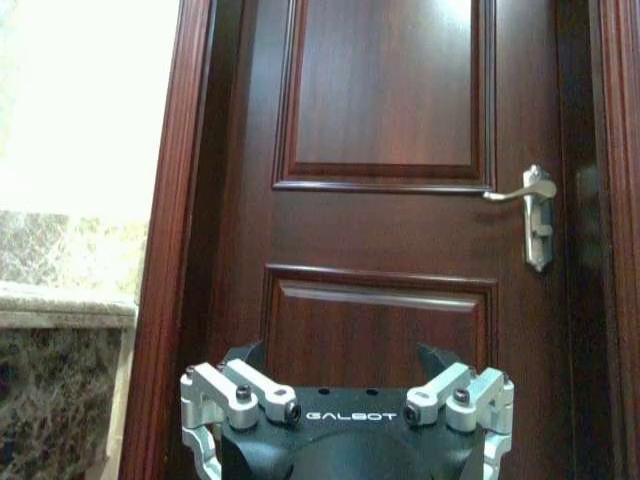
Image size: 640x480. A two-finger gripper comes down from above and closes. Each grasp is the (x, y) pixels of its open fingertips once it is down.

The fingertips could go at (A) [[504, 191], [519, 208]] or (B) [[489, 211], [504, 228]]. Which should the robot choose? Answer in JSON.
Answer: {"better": "A", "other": "finger_hits_object"}

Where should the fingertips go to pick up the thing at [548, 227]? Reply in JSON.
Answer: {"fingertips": [[518, 210], [520, 184]]}

